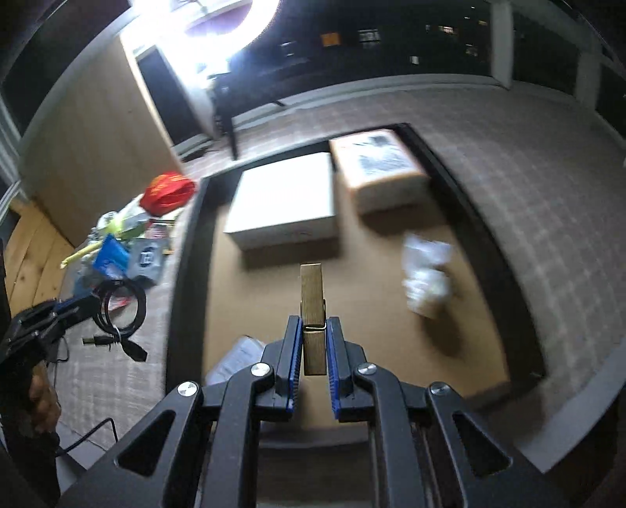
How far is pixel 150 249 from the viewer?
1.054 ft

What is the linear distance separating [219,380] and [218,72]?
1.634ft

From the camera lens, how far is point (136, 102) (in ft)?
1.037

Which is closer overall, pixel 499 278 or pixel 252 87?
pixel 499 278

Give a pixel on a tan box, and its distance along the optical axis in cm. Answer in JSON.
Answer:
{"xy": [378, 168], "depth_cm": 24.1}

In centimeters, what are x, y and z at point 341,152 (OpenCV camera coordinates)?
(3.4, -13.3, 27.3)

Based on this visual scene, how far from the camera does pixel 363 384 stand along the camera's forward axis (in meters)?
0.074

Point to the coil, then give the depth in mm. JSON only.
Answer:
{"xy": [119, 311], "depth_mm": 301}

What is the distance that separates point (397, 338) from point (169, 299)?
286mm

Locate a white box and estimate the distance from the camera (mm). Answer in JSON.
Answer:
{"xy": [284, 203], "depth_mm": 261}

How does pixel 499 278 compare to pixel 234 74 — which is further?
pixel 234 74

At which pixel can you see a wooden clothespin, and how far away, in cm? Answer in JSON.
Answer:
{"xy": [312, 309], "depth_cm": 12.2}

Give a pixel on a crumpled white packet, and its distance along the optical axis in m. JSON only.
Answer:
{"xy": [425, 274], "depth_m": 0.191}

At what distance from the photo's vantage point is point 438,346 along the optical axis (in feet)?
0.594

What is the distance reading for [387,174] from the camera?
232mm

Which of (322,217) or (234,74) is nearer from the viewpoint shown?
(322,217)

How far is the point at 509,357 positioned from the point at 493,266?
0.280 feet

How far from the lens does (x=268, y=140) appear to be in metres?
0.438

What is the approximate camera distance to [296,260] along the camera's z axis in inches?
10.32

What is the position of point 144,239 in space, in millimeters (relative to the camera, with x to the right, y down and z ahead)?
(-278, -35, 323)

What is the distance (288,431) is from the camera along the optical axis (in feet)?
0.562

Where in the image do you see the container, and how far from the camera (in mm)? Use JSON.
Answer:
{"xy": [184, 274], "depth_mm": 241}

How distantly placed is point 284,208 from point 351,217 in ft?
0.254
